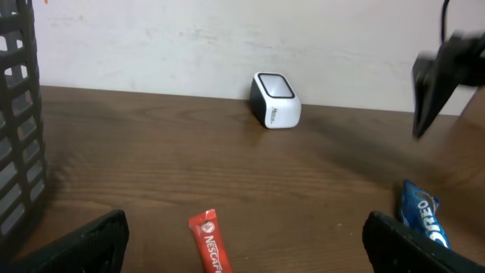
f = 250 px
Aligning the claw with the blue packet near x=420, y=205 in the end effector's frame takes 235 mm right and 152 mm down.
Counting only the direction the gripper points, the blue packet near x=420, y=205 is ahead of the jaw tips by 182 mm.
